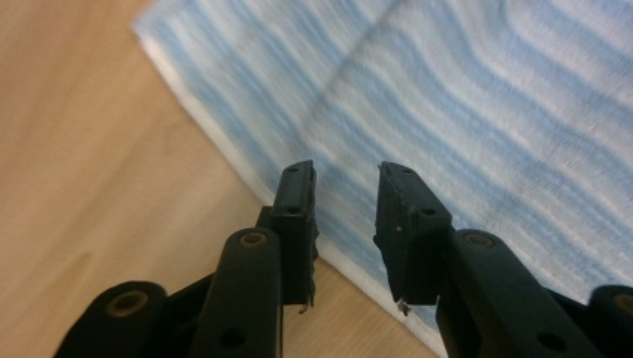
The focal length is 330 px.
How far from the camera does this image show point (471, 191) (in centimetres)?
14.6

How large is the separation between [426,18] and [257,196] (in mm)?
115

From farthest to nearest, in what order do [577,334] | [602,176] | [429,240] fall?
[602,176]
[429,240]
[577,334]

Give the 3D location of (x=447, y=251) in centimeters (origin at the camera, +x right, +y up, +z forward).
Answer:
(2.9, -1.6, 7.3)

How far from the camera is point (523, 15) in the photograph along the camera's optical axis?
14.5 cm

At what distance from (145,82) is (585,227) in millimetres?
216

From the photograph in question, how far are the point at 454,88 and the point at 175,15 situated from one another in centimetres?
14.1

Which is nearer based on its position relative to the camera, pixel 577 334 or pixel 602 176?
pixel 577 334

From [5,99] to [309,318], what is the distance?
0.640 ft

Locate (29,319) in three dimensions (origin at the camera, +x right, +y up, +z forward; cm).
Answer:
(-15.1, -7.4, 16.9)

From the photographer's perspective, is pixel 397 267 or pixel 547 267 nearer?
pixel 397 267

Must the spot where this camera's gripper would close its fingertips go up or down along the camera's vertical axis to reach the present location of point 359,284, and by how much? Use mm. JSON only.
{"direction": "down", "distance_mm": 41}

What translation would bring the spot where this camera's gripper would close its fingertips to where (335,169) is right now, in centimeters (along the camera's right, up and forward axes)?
(-0.1, 1.2, 3.9)

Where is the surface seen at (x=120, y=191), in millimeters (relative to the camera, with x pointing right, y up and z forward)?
(-100, -6, 164)

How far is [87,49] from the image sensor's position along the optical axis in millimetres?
165

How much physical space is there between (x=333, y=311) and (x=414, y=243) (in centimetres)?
8.7

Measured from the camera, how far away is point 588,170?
0.458 ft

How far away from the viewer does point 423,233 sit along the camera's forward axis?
7.5 centimetres

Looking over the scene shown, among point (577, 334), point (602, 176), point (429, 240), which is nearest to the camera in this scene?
point (577, 334)

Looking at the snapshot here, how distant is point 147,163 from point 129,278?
0.194 ft

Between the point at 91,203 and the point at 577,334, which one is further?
the point at 91,203

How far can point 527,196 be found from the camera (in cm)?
14.3

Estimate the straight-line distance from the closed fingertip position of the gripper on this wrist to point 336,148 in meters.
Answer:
0.045

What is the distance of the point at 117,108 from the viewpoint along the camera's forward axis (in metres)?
0.163

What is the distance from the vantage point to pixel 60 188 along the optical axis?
16.8 cm

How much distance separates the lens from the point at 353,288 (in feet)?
0.492

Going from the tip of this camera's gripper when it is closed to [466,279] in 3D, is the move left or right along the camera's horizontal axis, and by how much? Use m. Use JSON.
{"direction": "right", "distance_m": 0.020}
